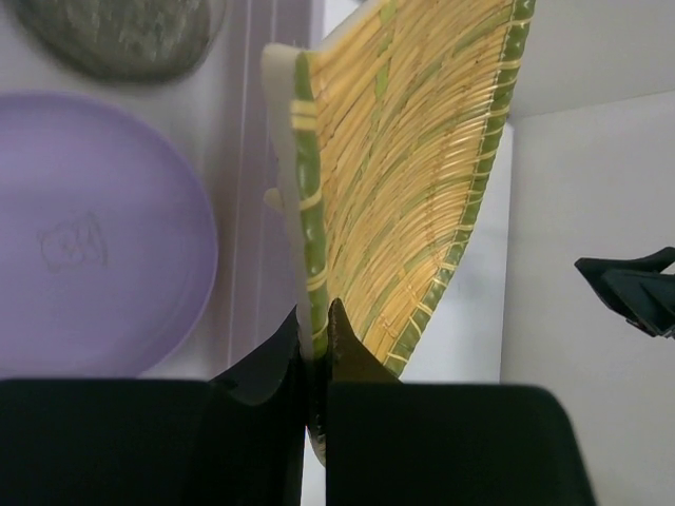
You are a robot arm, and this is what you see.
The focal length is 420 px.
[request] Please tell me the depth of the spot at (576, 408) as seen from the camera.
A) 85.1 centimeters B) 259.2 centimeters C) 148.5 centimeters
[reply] A) 85.1 centimeters
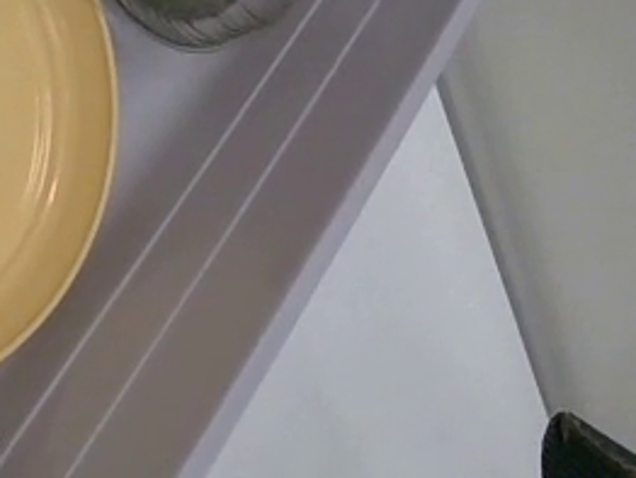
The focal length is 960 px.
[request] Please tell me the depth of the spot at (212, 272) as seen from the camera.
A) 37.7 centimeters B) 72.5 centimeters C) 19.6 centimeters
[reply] A) 37.7 centimeters
